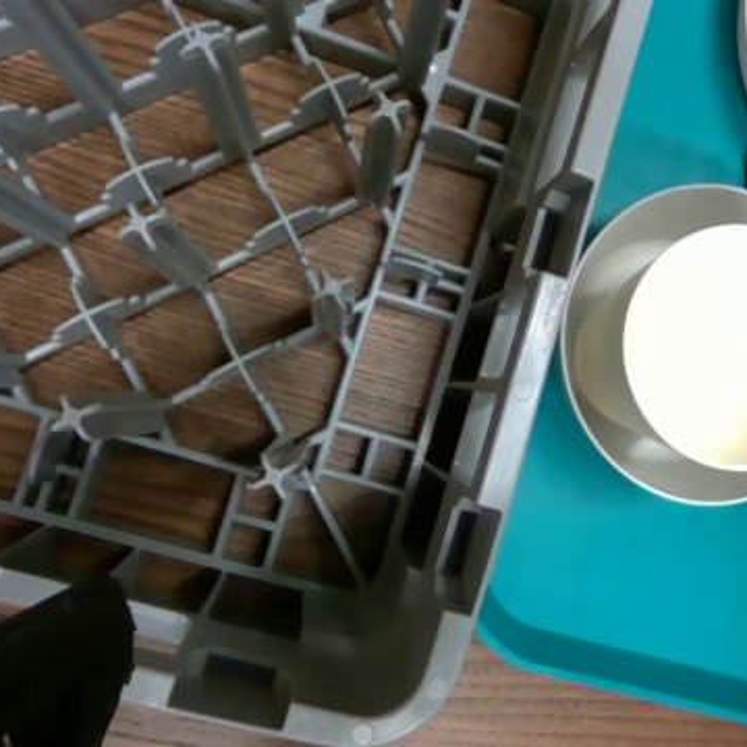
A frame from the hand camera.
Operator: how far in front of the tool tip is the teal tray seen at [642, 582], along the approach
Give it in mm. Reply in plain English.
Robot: 153 mm forward.
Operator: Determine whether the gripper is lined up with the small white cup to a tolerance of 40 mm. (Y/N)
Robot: N.
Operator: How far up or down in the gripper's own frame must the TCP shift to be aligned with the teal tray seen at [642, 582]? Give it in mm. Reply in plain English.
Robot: Shift 137 mm down.
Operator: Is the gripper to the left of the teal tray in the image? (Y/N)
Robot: Y.
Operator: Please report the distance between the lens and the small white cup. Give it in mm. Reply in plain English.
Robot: The depth is 209 mm.
